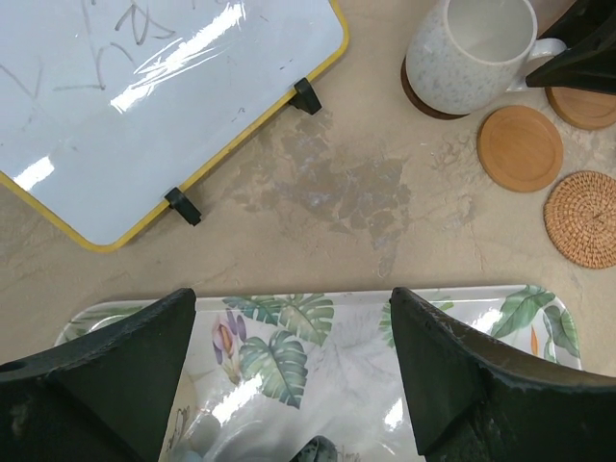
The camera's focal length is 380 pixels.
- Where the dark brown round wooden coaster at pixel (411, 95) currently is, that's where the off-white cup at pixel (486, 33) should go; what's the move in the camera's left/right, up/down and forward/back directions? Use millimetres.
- 59mm to the left, 44mm down, 36mm forward
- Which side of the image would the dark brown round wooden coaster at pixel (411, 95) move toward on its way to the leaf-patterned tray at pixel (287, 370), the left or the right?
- left
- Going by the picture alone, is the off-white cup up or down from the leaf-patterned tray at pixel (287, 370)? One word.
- up
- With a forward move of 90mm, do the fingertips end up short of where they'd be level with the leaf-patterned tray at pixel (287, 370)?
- no
